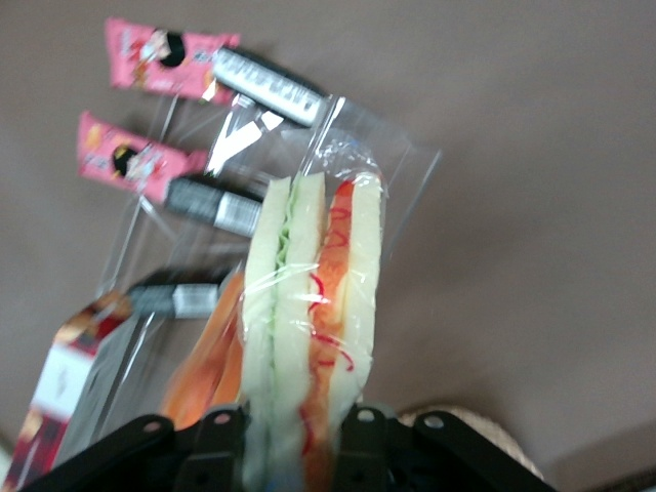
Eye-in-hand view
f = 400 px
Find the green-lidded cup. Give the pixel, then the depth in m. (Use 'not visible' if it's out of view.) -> not visible
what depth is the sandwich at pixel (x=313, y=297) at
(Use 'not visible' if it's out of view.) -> about 0.125 m
